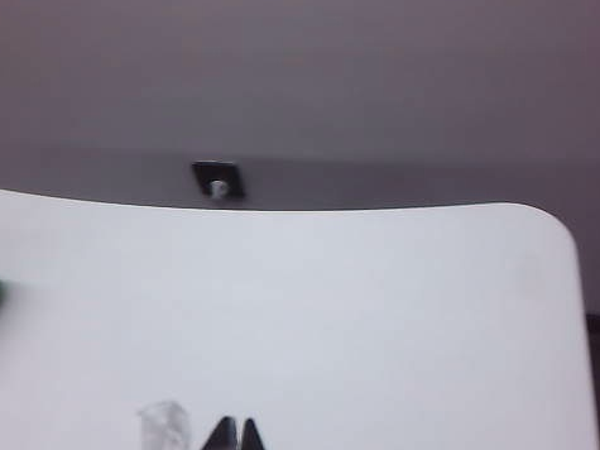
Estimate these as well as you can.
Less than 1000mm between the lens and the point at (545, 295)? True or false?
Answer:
True
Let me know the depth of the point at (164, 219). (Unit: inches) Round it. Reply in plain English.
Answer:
The point at (164, 219) is at a depth of 23in.
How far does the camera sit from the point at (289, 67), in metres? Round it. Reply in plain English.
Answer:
In this image, the depth of the point at (289, 67) is roughly 0.84m.
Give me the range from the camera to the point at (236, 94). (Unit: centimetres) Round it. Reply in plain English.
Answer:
In this image, the depth of the point at (236, 94) is roughly 90cm.
